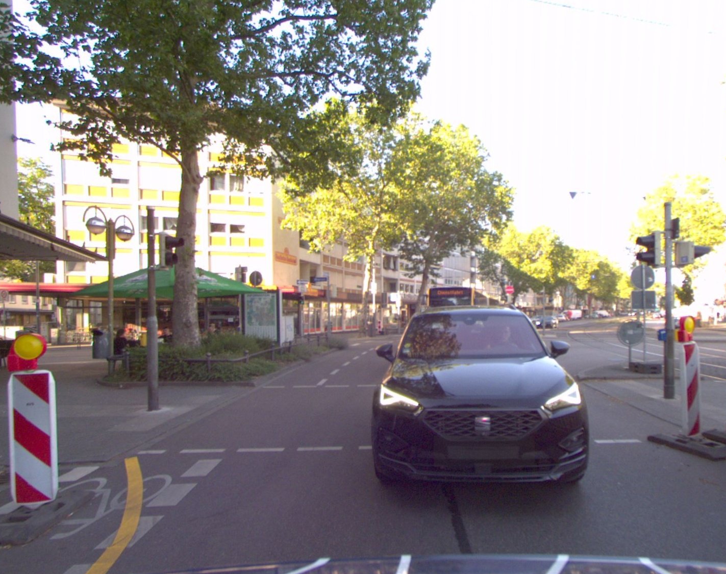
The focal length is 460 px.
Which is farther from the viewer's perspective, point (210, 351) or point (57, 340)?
point (57, 340)

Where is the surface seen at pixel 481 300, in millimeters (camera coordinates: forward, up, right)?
(27595, -848, 7293)

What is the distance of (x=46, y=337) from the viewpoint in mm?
35016

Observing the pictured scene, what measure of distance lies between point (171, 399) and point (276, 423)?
11.4ft

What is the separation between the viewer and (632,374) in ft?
34.2

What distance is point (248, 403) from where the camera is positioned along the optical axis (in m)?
9.15

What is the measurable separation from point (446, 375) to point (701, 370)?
287 cm

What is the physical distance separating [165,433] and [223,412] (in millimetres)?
1516

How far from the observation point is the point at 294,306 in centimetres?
3655

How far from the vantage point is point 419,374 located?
14.8ft

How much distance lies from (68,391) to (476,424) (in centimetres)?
1066

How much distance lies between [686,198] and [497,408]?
189 feet

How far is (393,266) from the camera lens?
5770 centimetres

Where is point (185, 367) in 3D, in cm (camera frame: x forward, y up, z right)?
(1069, -181, -390)

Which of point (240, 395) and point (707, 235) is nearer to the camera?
point (240, 395)

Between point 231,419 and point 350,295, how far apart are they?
1340 inches

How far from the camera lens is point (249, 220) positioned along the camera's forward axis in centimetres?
3320

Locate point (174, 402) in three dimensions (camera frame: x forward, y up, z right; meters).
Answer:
(9.41, -2.29, -3.66)

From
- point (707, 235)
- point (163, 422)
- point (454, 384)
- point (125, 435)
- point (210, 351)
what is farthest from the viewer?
point (707, 235)

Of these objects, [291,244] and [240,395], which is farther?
[291,244]

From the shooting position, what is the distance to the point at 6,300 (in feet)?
87.2

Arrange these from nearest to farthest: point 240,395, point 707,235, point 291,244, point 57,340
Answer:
point 240,395, point 57,340, point 291,244, point 707,235

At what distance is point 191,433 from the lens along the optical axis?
22.8 feet
